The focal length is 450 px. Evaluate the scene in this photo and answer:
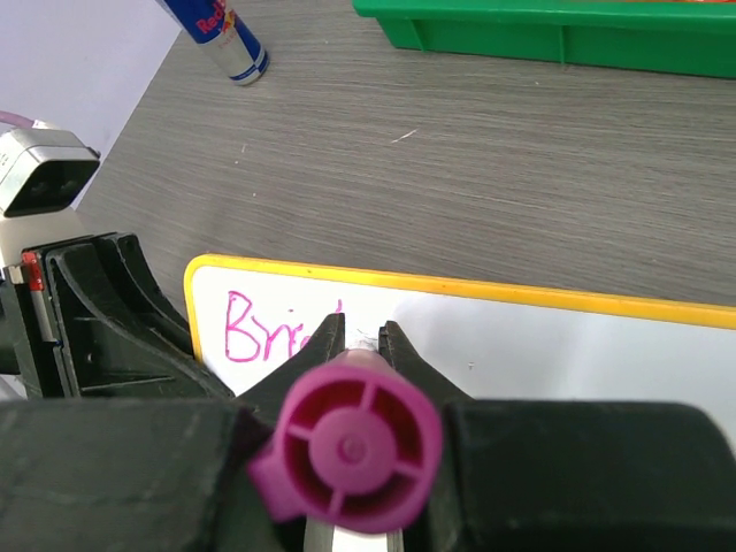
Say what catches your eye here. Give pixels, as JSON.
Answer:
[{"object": "magenta-capped marker pen", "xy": [351, 444]}]

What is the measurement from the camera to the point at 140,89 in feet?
2.08

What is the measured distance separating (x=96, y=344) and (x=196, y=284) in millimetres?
63

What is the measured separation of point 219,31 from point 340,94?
0.462 ft

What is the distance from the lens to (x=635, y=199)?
28.7 centimetres

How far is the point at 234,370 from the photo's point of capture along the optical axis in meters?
0.24

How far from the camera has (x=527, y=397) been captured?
0.541 feet

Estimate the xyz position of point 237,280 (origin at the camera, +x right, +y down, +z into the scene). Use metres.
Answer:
(-0.066, 0.002, 0.223)

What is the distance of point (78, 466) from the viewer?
3.1 cm

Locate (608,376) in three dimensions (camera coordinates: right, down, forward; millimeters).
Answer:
(80, 34, 150)

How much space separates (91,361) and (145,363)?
0.092 ft

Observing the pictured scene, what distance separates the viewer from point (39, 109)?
1.807ft

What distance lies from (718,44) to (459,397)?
0.31m

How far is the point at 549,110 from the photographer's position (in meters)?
0.34

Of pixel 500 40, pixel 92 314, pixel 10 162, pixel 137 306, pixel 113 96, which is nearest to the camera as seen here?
pixel 10 162

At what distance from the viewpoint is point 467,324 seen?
169mm

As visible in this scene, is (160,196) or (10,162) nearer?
(10,162)

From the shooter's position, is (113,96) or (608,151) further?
(113,96)
